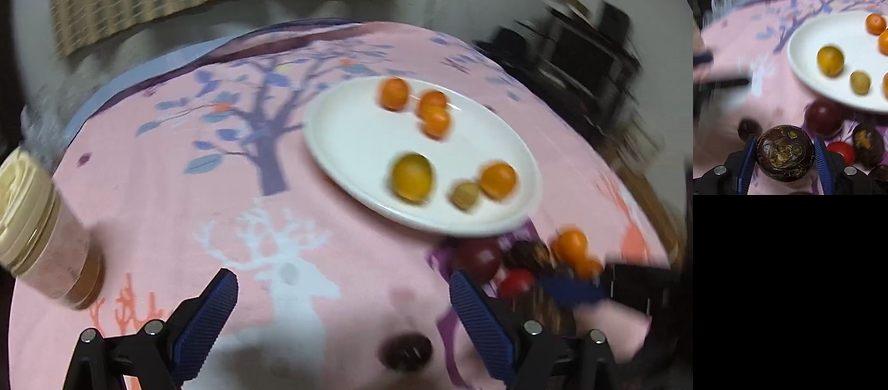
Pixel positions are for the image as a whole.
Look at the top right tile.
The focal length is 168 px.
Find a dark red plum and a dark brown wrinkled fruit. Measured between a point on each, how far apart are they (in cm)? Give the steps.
Dark red plum: pixel (823, 116), depth ≈ 15.4 cm
Dark brown wrinkled fruit: pixel (785, 153), depth ≈ 10.5 cm
Offset in the image plane ≈ 4.0 cm
Depth offset = 15.4 - 10.5 = 4.9 cm
Distance = √(offset in the image plane² + depth offset²) = √(4.0² + 4.9²) = 6.3 cm
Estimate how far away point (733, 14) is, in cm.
53.2
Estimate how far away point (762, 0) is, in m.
0.553
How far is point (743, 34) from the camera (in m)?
0.395
